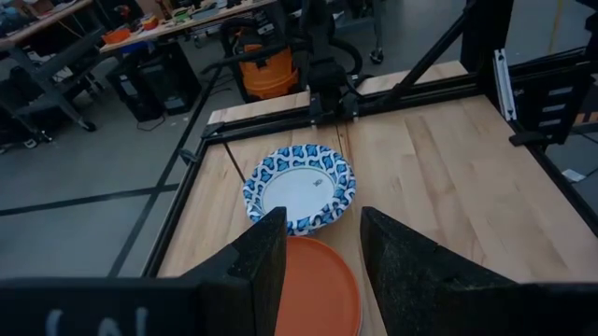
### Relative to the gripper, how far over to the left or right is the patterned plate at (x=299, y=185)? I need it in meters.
Laterally, the patterned plate at (x=299, y=185) lies away from the gripper tips by 0.015 m to the left.

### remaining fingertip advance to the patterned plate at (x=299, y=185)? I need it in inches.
The along-axis distance from the fingertips to the patterned plate at (x=299, y=185) works out to 16.3 in.

